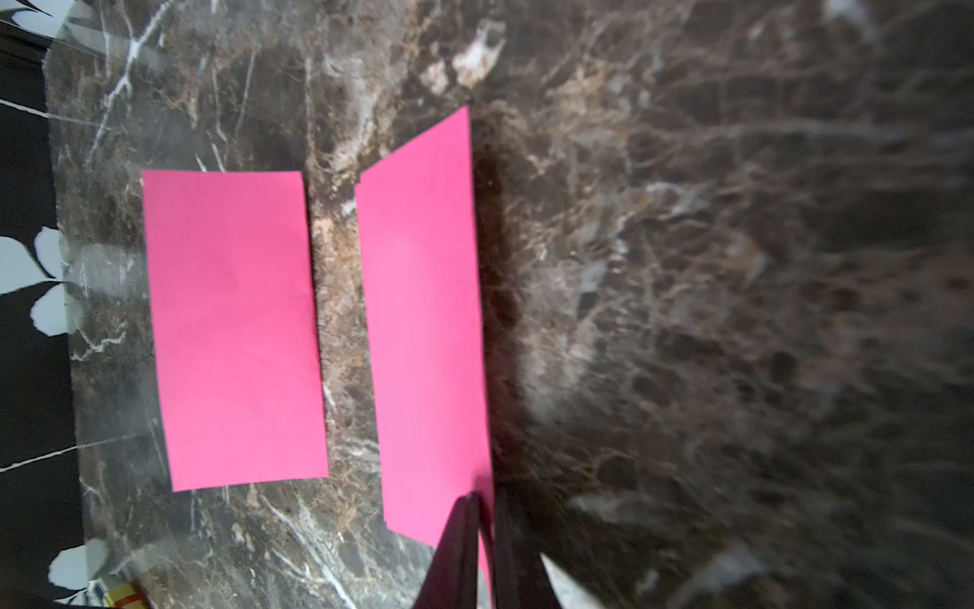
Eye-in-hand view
The fingertips will meet the pink paper at (238,369) after a gripper-frame move of 101 millimeters left, 6 millimeters up and 53 millimeters forward.
